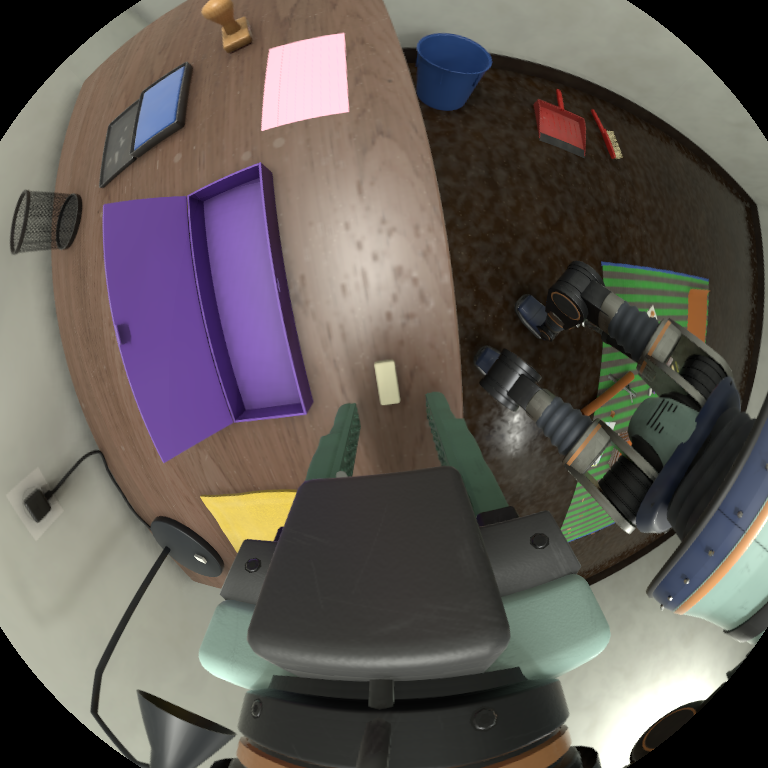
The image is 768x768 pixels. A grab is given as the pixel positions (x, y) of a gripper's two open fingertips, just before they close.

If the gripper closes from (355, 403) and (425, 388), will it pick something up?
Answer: Yes

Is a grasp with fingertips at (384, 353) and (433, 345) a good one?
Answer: No

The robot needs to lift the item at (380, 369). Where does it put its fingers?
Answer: [[363, 383], [411, 378]]

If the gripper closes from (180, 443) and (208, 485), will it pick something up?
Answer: No

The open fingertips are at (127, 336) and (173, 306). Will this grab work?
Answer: Yes

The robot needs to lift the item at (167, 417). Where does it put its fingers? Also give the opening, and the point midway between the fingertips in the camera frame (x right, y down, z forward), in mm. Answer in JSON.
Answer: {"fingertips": [[276, 383], [301, 428]], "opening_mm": 45, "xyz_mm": [-81, 19, 224]}

